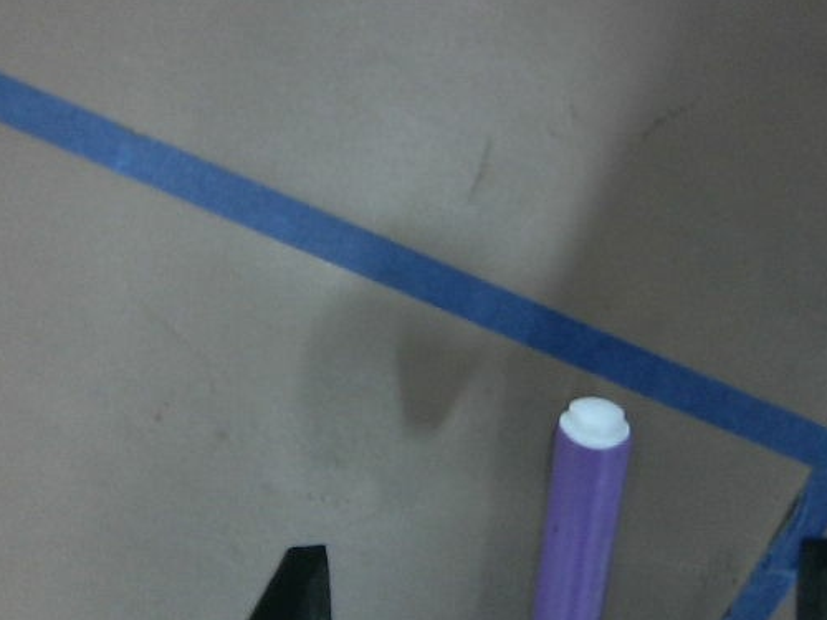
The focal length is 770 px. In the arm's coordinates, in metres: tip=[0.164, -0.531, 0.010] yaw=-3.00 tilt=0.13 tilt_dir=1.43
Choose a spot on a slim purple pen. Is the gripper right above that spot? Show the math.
Slim purple pen: pixel (581, 546)
Where the gripper would land: (556, 528)
Gap right in the image ≈ 0.006 m
Gap up in the image ≈ -0.004 m
Image right, in the arm's axes = (cos(yaw), sin(yaw)) = (cos(-3.00), sin(-3.00)) = (-0.990, -0.141)
Image up, in the arm's axes = (-sin(yaw), cos(yaw)) = (0.141, -0.990)
Move = gap right * image right + gap up * image up = 0.006 * (-0.990, -0.141) + (-0.004) * (0.141, -0.990) = (-0.007, 0.003) m
Goal = tip + move = (0.164, -0.531) + (-0.007, 0.003) = (0.157, -0.528) m
Distance to move = sqrt((-0.007)^2 + 0.003^2) = 0.008 m
Lined up (within 0.02 m)? 0.008 < 0.02, so yes
